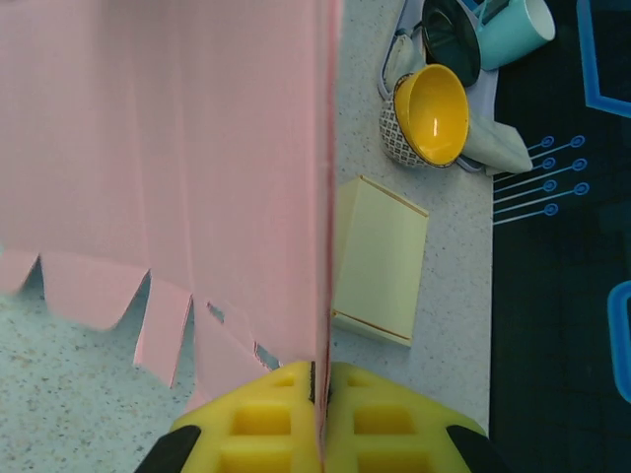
### Does the camera see the surface at (580, 326) from a shorter distance than the surface at (52, 121)? (Y/N)
N

### Does the camera see the surface at (374, 33) from a shorter distance than the surface at (128, 444)? (Y/N)
N

### Does the camera see the surface at (559, 398) from a shorter distance than the surface at (533, 101)? (Y/N)
Y

